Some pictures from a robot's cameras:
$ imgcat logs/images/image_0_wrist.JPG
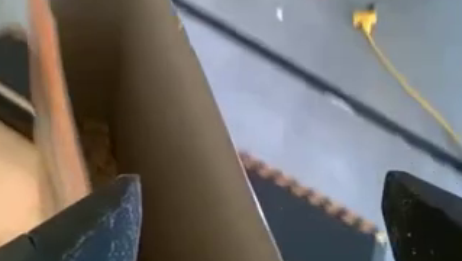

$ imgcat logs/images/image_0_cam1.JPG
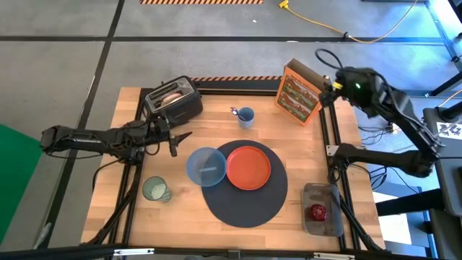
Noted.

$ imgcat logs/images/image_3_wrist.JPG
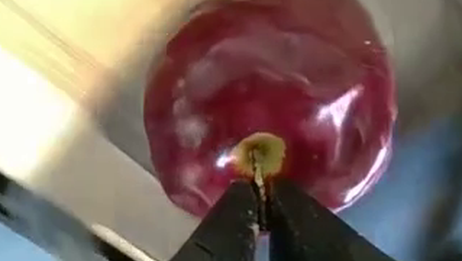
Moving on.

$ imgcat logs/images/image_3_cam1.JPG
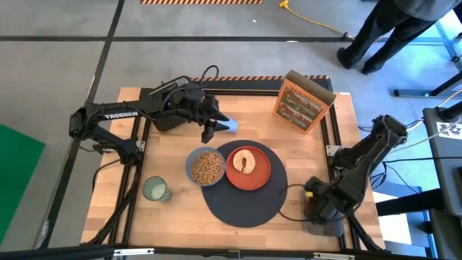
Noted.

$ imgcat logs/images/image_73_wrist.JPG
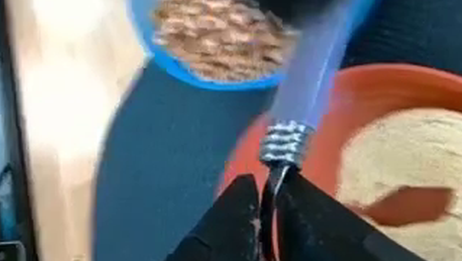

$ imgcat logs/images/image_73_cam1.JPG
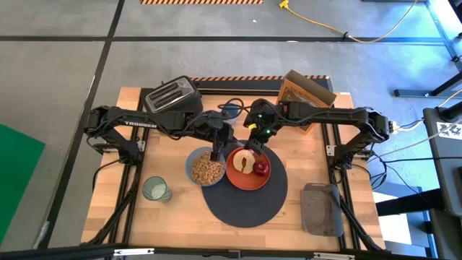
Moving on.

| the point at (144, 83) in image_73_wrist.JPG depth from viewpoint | 0.4 m |
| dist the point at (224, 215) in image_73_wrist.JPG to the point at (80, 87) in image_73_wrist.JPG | 0.4 m |
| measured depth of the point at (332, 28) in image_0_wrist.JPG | 2.2 m |
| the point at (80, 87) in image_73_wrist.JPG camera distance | 0.4 m |
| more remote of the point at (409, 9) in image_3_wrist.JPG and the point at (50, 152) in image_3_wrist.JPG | the point at (50, 152) in image_3_wrist.JPG |
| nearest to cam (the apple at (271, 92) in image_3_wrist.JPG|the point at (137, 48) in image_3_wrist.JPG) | the apple at (271, 92) in image_3_wrist.JPG |
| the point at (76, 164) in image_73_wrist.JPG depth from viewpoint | 0.4 m |
